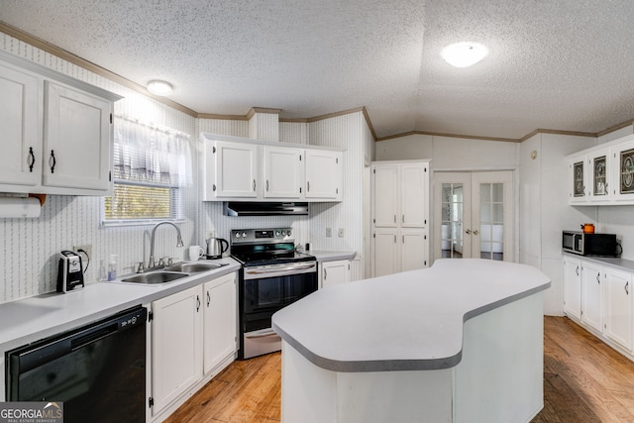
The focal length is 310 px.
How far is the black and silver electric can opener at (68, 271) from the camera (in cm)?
195.1
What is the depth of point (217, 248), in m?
3.19
